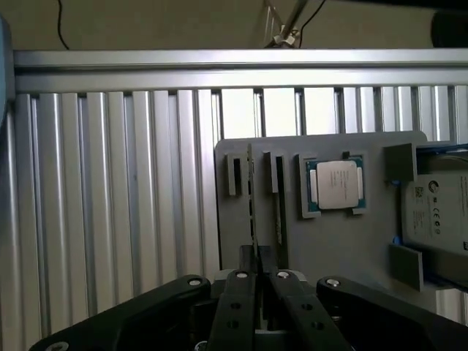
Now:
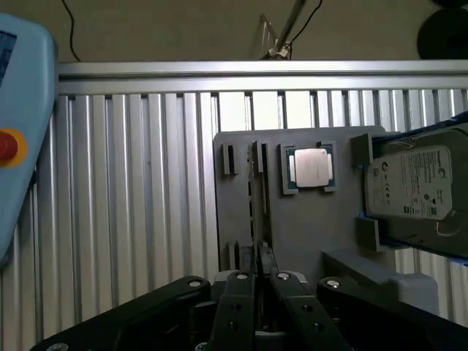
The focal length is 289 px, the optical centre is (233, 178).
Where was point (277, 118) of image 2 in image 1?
[294, 121]
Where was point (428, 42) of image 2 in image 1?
[442, 30]
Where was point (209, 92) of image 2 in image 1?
[209, 89]
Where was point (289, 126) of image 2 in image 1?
[308, 132]
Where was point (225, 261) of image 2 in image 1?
hidden
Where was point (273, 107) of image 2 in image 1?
[289, 107]
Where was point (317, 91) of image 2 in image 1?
[343, 87]
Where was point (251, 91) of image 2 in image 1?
[262, 88]
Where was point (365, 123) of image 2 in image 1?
[402, 128]
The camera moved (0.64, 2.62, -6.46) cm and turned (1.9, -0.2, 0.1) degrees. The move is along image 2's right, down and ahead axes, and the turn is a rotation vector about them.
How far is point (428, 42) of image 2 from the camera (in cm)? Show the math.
Same point in image 1: (442, 30)
Lens distortion: small
Without the rotation = (442, 30) rotated by (-1.9, 0.2, -0.1) degrees = (440, 41)
Shift in x = 440 - 428 = 12 px
Pixels from centre = 440 - 233 = 207 px
Depth = (focal length · move right - pixels from centre · move ahead) / shift = (289 · 0.64 - 207 · (-6.46)) / 12 = (184.96 - (-1337.22)) / 12 = 1522.18 / 12 = 126.8 cm
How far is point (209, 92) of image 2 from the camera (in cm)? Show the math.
Same point in image 1: (209, 89)
Lens distortion: small
Without the rotation = (209, 89) rotated by (-1.9, 0.2, -0.1) degrees = (210, 99)
Shift in y = 99 - 92 = 7 px, too small to triangulate
Estimated depth ≈ 33.6 cm
